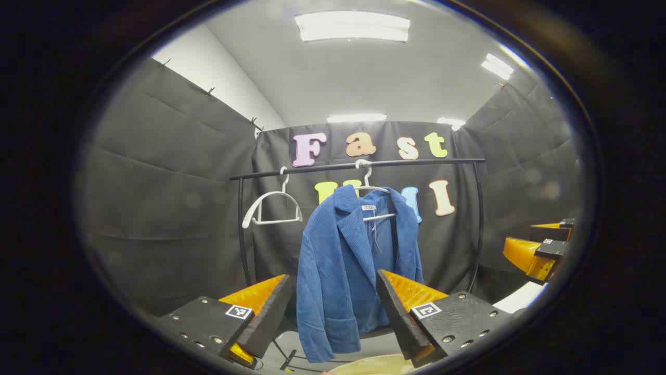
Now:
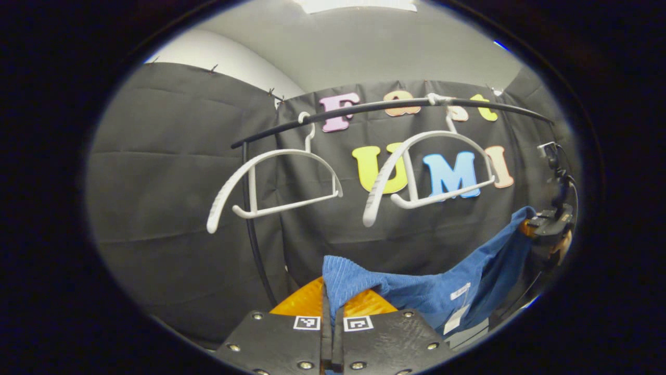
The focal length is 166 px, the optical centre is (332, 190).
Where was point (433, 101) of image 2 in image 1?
[357, 166]
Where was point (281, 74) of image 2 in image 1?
[264, 100]
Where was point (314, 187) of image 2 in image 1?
[281, 212]
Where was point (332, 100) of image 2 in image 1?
[304, 137]
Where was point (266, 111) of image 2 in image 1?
[248, 141]
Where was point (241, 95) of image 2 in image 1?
[229, 122]
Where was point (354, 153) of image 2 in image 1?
[316, 187]
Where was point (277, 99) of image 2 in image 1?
[257, 128]
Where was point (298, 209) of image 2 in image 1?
[268, 227]
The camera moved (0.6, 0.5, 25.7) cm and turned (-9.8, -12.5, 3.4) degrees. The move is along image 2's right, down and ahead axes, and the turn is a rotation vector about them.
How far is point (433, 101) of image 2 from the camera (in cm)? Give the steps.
Match in image 1: (357, 166)
Lens distortion: too large to triangulate
Depth by eye ≈ 21.9 cm
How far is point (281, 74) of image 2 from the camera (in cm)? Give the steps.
Match in image 1: (264, 100)
Lens distortion: too large to triangulate
Depth by eye ≈ 204.0 cm
